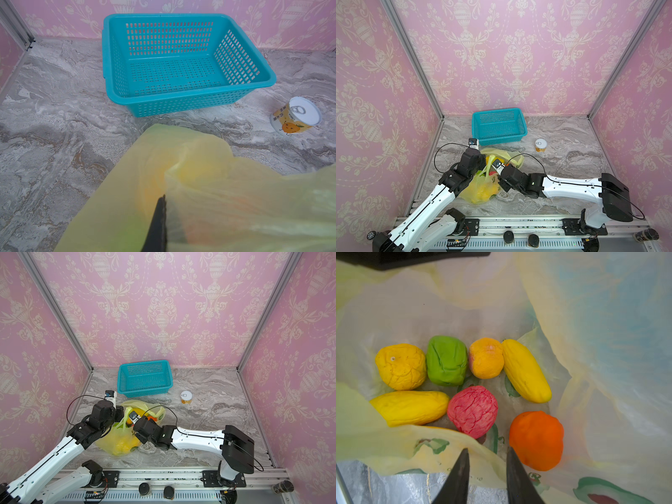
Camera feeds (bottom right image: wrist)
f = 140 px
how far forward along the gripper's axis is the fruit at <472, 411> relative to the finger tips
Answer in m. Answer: 0.079m
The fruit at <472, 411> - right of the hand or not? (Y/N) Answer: N
